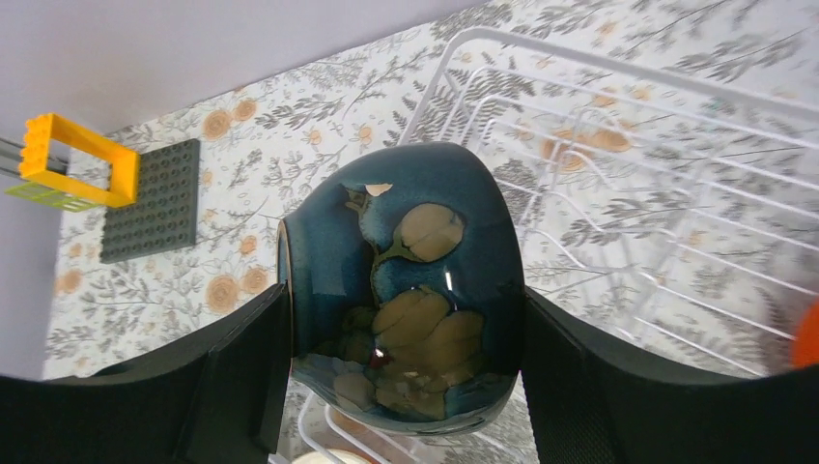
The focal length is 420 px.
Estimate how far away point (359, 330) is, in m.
0.120
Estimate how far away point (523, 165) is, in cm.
36.4
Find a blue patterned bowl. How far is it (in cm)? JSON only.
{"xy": [402, 268], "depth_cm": 12.2}
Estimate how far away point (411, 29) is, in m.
0.437
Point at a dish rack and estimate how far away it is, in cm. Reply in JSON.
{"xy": [652, 163], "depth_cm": 33.2}
